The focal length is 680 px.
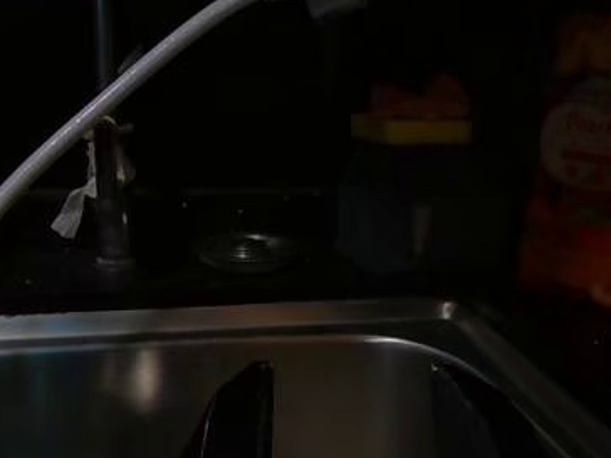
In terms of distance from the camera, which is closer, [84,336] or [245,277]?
[84,336]

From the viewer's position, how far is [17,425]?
45.0 centimetres

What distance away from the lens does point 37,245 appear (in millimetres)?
547

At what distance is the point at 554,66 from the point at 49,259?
1.327ft

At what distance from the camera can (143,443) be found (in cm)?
47.0

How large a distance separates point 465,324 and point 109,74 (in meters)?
0.32

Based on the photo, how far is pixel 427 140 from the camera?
51.4cm

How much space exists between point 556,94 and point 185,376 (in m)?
0.33

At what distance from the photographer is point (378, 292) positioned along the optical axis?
52.3 centimetres

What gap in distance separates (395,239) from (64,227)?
0.823 feet

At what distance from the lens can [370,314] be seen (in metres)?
0.51

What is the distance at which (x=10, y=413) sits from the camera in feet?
1.47

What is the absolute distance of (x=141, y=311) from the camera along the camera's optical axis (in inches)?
18.96

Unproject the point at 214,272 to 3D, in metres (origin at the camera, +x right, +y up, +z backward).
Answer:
(-0.071, -0.035, -0.522)

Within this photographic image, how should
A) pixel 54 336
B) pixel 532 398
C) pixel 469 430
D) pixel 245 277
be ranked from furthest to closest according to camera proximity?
pixel 245 277
pixel 54 336
pixel 532 398
pixel 469 430

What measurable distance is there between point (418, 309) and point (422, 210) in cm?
7.7

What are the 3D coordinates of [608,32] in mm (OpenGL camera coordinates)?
(199, 128, -455)

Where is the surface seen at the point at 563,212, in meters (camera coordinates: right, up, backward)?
(0.185, 0.011, -0.486)

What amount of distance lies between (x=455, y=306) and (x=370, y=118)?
158mm

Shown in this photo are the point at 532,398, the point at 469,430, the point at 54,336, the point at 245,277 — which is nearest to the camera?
the point at 469,430

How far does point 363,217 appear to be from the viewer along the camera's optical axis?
0.54 meters

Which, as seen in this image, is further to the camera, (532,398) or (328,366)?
(328,366)

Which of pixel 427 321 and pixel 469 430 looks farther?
pixel 427 321
